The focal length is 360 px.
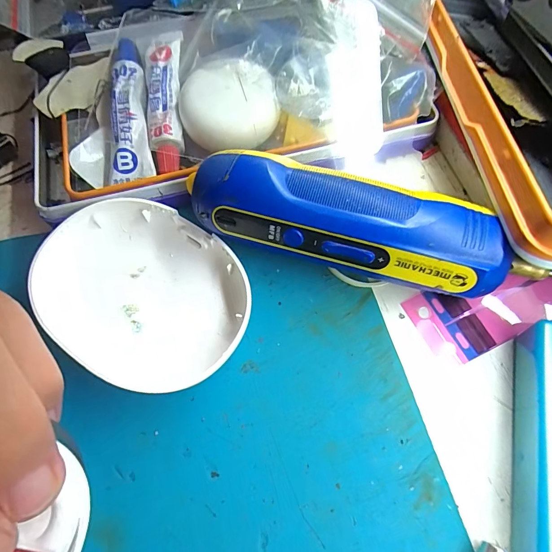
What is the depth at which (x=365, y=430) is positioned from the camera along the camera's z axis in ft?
0.411

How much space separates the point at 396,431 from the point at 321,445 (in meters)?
0.027

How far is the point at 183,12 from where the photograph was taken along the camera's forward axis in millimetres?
190

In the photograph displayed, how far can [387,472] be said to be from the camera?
12.0 cm

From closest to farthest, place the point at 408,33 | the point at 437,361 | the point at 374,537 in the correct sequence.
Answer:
the point at 374,537, the point at 437,361, the point at 408,33

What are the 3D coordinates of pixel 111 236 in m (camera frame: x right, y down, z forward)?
(-0.071, -0.017, 0.154)

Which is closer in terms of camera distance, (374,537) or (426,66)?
(374,537)

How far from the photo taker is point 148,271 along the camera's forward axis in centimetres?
15.1

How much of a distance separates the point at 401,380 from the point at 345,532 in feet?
0.172

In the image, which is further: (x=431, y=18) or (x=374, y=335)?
(x=431, y=18)

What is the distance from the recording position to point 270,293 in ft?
0.484

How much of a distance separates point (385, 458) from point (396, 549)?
0.99 inches

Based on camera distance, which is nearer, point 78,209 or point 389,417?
point 389,417

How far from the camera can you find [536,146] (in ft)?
0.441

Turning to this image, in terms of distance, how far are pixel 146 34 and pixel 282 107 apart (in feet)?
0.302

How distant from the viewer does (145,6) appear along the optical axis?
19.0cm

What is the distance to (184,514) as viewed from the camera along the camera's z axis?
0.116 meters

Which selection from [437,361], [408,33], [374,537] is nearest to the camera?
[374,537]

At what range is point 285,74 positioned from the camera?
0.168m

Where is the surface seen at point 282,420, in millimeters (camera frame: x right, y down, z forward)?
(2, 52, 128)

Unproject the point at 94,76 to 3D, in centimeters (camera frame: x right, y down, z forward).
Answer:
(-9.1, -10.0, 18.0)

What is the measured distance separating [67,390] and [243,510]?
0.069 meters
